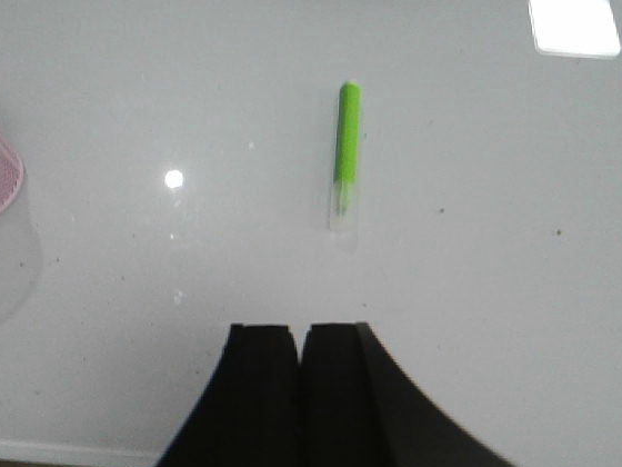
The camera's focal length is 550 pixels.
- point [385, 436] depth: 8.3 cm
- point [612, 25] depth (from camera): 48.8 cm
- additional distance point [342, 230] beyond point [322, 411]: 29.5 cm
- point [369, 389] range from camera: 9.6 cm
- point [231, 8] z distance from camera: 48.2 cm
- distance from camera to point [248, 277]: 36.8 cm
